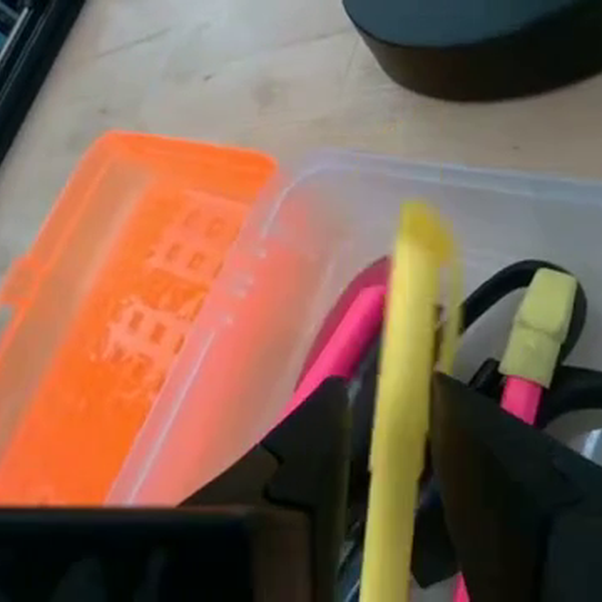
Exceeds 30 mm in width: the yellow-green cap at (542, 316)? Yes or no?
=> No.
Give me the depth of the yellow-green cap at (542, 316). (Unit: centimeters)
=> 12 cm.
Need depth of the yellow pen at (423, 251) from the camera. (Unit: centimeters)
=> 12 cm.
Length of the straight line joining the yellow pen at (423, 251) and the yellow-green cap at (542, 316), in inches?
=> 1 in.
